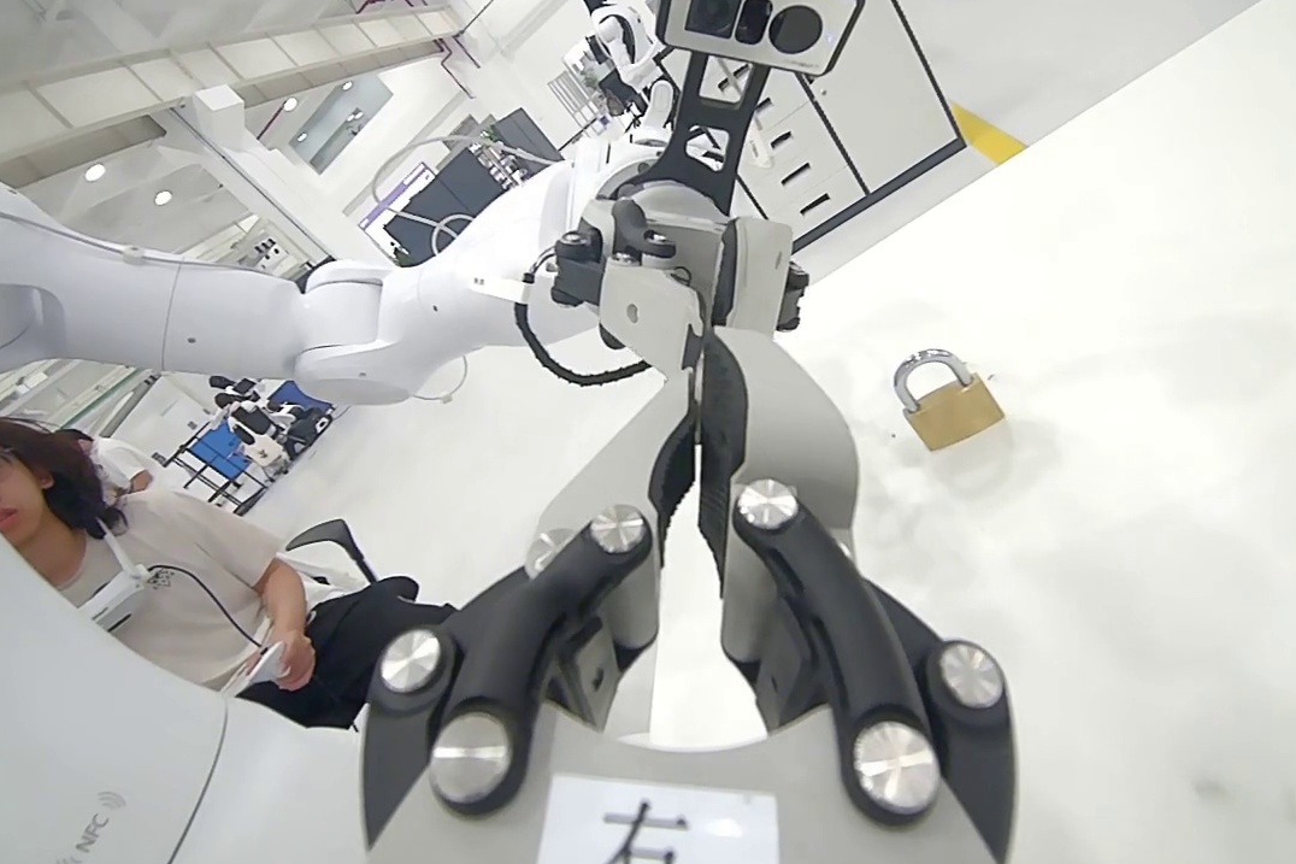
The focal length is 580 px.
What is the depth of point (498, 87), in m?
5.50
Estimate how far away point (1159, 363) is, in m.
0.26
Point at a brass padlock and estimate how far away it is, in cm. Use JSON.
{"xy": [961, 409], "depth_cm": 30.4}
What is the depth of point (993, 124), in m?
1.96
